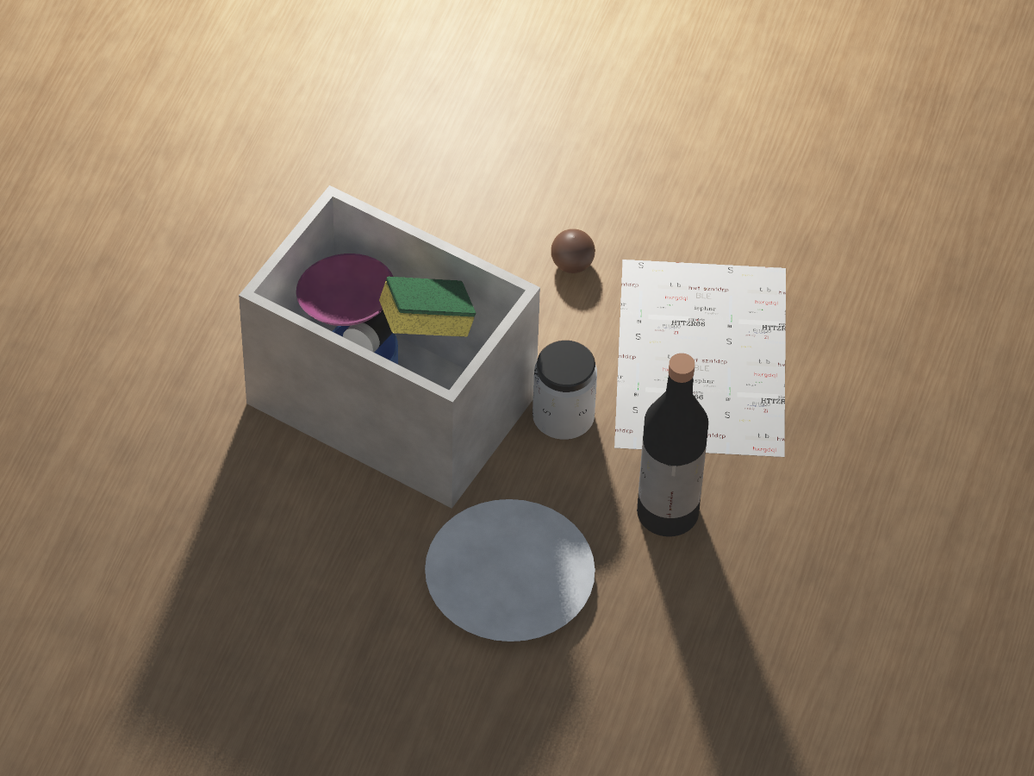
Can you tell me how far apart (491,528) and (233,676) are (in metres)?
0.367

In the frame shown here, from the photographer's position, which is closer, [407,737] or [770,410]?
[407,737]

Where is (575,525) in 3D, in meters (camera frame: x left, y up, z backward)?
(-0.070, -0.166, -4.280)

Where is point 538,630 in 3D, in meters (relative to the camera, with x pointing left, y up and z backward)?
(-0.025, -0.288, -4.192)

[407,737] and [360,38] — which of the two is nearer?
[407,737]

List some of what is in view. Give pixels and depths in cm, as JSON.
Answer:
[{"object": "bowl", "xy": [343, 289], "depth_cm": 432.3}, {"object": "jar", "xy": [564, 390], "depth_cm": 428.9}]

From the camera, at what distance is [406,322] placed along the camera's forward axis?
165.94 inches

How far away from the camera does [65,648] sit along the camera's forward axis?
13.715ft

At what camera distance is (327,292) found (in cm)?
432.0

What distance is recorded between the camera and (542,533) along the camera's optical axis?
428.1 centimetres

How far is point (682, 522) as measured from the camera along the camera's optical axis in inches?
168.16

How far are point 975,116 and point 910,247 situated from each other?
0.245 meters

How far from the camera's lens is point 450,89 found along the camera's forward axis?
4709 mm

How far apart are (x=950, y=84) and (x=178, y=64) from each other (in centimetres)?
103.4

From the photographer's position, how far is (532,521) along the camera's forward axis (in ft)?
14.068

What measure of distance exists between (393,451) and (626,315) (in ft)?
1.284

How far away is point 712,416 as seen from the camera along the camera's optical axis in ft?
14.432

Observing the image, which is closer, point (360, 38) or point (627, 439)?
point (627, 439)
